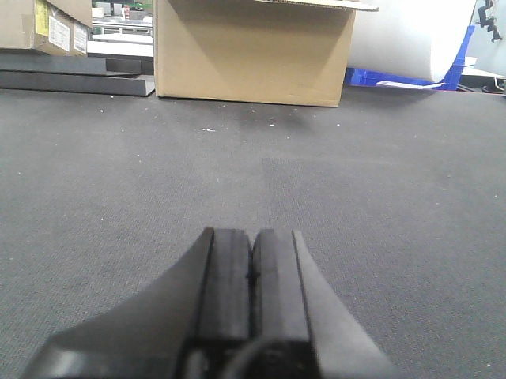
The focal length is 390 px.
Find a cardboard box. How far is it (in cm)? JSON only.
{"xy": [243, 50], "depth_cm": 89.1}
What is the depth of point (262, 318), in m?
0.077
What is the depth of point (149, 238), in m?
0.376
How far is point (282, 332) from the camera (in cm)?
7.2
